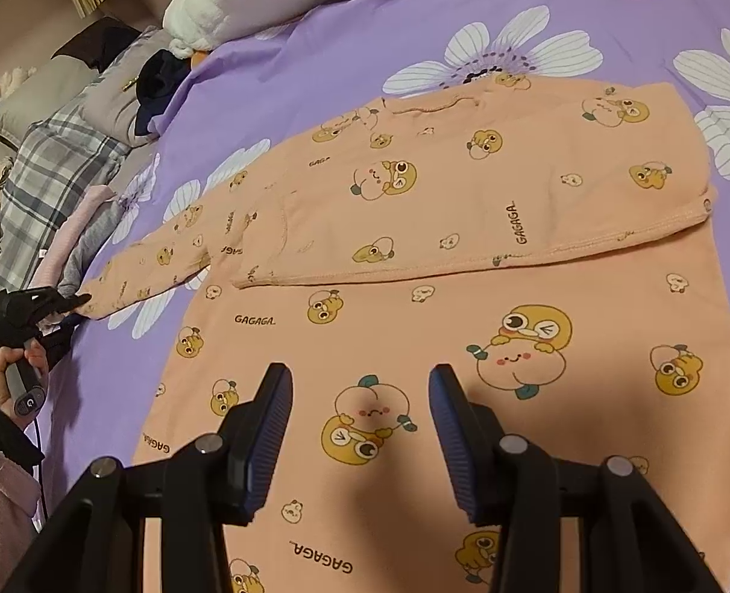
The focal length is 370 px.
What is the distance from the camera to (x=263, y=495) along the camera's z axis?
75 mm

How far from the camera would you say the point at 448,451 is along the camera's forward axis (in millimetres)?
89

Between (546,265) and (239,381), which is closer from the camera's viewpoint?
(546,265)

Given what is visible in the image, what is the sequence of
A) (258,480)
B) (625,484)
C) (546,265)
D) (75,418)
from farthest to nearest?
(75,418)
(546,265)
(258,480)
(625,484)

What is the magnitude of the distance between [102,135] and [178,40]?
0.422 meters

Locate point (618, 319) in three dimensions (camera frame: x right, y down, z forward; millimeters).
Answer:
(112, 11, 136)

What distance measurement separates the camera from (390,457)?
0.155 meters

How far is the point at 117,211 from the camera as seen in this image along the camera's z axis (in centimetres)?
53.0

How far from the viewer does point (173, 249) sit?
334 millimetres

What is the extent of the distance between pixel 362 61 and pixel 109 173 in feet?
2.414

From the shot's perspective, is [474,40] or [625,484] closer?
[625,484]

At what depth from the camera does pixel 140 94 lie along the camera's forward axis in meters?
0.571

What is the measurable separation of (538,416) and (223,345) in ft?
0.645

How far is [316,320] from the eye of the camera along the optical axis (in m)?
0.213

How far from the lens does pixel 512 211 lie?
187mm

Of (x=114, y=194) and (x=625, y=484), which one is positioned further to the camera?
(x=114, y=194)

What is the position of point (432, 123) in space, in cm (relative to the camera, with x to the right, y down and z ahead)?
(5.5, -13.8, 27.1)

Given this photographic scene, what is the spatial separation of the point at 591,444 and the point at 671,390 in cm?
4.1

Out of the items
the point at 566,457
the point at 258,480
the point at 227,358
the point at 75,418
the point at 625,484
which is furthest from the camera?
the point at 75,418

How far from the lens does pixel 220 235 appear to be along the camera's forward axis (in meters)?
0.301

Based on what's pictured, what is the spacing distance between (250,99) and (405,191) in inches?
14.99

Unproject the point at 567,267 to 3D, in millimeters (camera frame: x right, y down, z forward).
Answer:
(98, -13, 160)

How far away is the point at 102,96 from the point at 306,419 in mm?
1013
